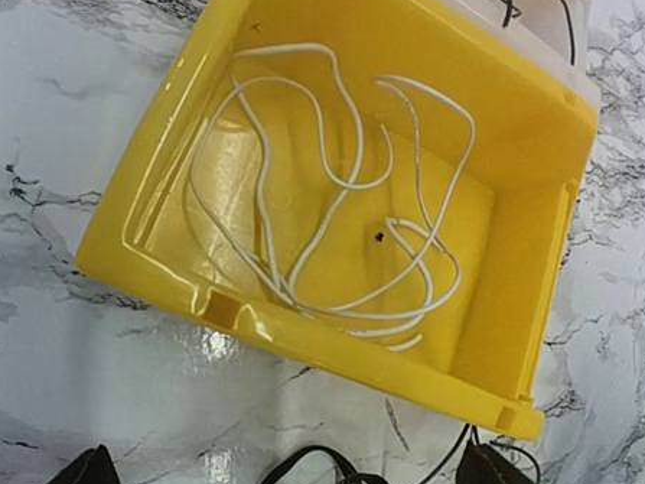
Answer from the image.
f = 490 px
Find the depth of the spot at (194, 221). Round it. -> 0.18 metres
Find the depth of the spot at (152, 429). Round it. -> 0.17 metres
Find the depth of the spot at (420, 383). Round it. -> 0.12 metres
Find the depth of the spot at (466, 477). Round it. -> 0.09 metres
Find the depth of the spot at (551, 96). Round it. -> 0.16 metres
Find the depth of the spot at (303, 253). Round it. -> 0.19 metres
